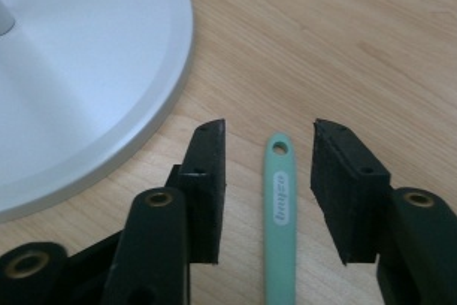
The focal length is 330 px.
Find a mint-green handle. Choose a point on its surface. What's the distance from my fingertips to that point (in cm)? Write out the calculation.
Where the fingertips would meet: at (268, 144), depth ≈ 11.2 cm
Mint-green handle: at (280, 171), depth ≈ 15.3 cm
Forward = object depth − fingertip depth = 15.3 − 11.2 = 4.1 cm
Right of the fingertips ≈ 0.9 cm
Down from the fingertips ≈ 1.5 cm
Total distance = √(forward² + right² + down²) = √(4.1² + 0.9² + 1.5²) = 4.5 cm
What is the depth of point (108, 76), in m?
0.16
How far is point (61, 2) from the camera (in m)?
0.18
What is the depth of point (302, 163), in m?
0.16
